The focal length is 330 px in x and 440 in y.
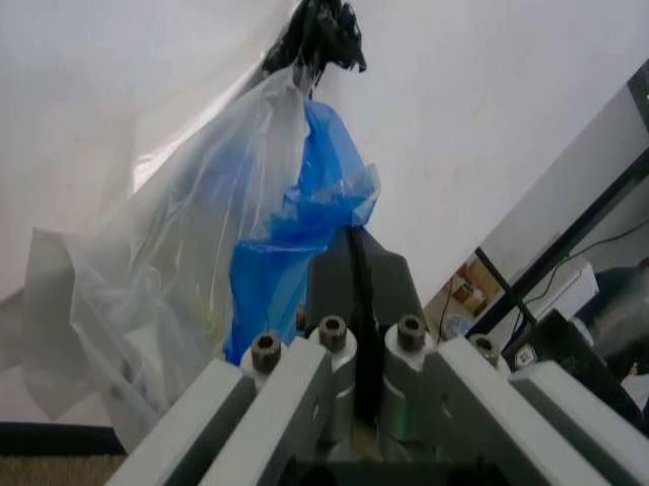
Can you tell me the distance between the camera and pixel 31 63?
25.4 cm

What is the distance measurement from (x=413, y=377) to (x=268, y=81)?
280 mm

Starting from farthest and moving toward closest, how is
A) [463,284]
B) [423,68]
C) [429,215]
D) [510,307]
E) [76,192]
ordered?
[463,284], [510,307], [429,215], [423,68], [76,192]

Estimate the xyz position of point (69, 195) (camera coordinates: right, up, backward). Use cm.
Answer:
(-24.5, 3.6, -31.3)

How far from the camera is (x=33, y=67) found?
25.6cm

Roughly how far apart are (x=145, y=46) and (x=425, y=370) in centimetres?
30.6

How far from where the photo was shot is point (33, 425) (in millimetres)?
438

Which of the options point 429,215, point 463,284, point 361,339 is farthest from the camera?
point 463,284

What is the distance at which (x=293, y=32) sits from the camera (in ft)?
0.992

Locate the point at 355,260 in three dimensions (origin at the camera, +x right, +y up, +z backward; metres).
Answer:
(0.012, -0.004, -0.118)

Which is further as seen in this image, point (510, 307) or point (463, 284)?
point (463, 284)

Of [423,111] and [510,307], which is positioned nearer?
[423,111]

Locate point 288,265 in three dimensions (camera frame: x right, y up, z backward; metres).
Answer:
(-0.016, -0.007, -0.154)

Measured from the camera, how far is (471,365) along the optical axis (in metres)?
0.070

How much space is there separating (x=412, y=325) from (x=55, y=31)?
1.036 ft

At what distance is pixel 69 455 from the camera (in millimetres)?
488

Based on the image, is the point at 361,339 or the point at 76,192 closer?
the point at 361,339

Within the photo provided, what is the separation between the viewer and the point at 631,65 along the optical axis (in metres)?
0.542

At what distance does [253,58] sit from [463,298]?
297.6 centimetres

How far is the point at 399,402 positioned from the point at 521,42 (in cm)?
48.9

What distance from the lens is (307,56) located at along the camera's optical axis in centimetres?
30.5

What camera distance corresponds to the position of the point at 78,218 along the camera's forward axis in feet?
1.071

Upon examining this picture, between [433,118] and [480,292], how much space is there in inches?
110.26
